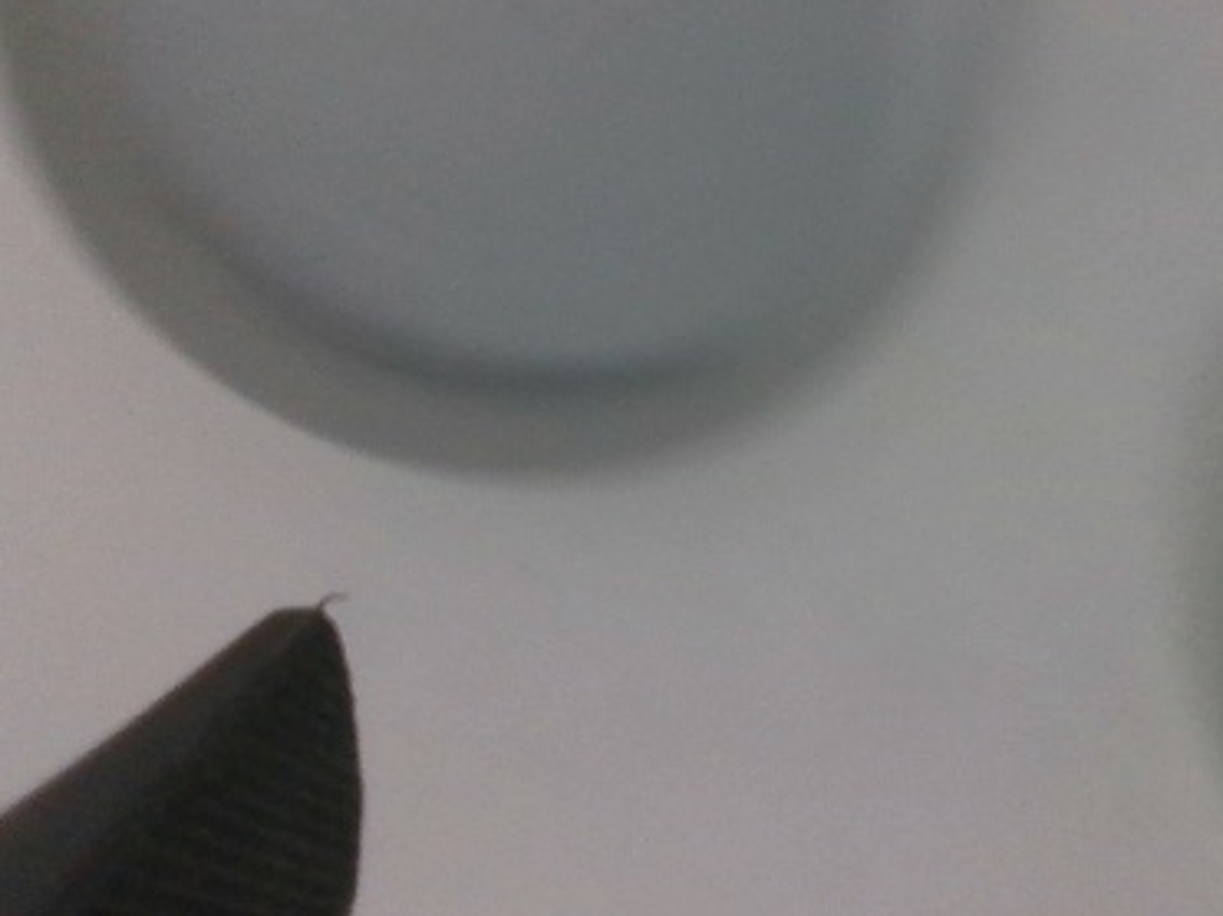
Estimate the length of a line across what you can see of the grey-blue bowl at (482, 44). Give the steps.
Real span ~ 18.3 cm
Edge pixels: (14, 102), (980, 102)
Span in the image = 980 - 14 = 966 px
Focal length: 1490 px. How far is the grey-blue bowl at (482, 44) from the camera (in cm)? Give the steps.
Depth = focal length * real span / span in the image = 1490 * 18.3 / 966 = 28.2 cm
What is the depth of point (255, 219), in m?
0.278
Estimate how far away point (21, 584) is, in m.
0.269
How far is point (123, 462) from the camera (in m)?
0.274
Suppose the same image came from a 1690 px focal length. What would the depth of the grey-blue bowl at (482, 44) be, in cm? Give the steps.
Depth = focal length * real span / span in the image = 1690 * 18.3 / 966 = 32.0 cm
